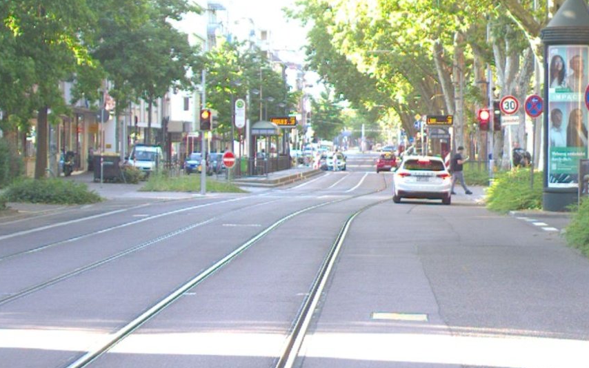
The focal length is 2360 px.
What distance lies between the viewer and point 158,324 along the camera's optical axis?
798 inches

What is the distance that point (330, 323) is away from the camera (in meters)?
20.3

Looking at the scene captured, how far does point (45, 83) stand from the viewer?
6174cm

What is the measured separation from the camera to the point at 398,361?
55.4 feet

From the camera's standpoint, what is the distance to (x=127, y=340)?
734 inches

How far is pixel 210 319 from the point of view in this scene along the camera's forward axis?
69.0 ft

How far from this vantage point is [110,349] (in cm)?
1791

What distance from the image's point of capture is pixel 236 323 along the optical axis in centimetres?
2021

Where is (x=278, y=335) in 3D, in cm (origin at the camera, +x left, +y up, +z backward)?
(12, -122, -1917)

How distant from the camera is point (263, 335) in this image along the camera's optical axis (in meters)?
19.2
